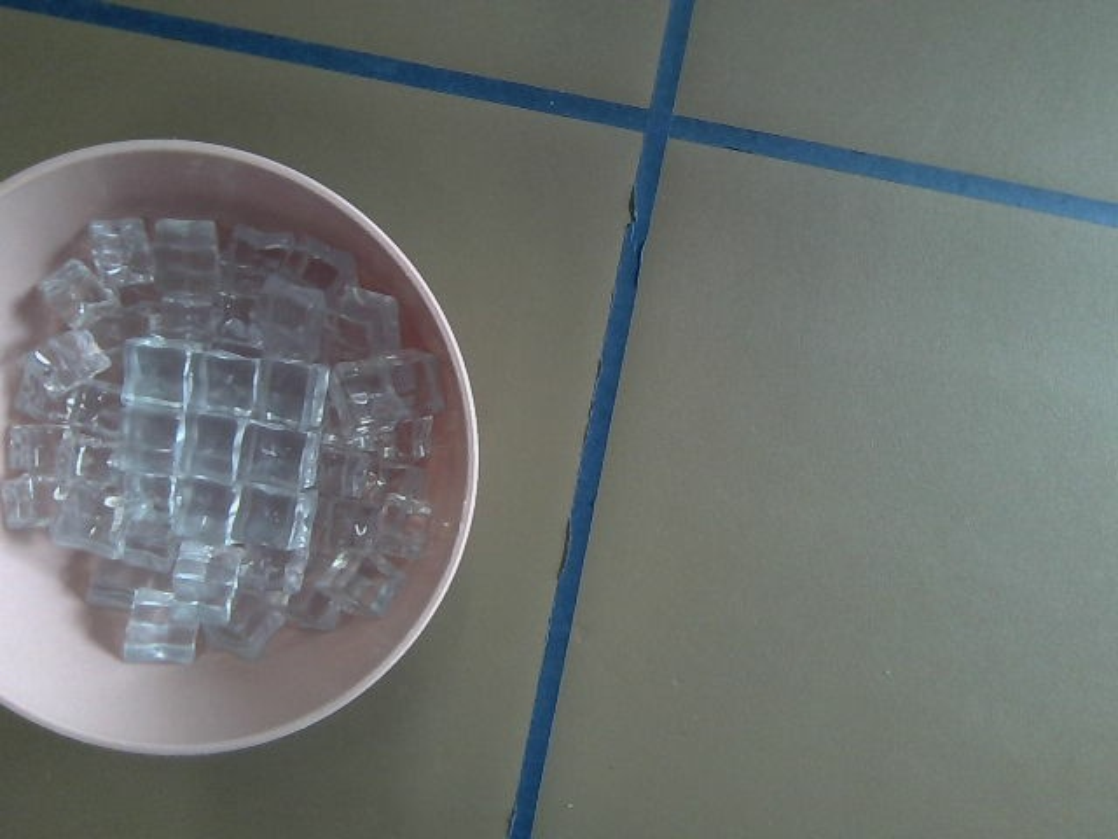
Query: Teleop here, how wide is the ice at (161, 633) so I can set the jaws?
Result: About 2.5cm.
Query: What's the distance between the ice at (161, 633) and the pink bowl at (63, 673)?
Result: About 3.4cm.
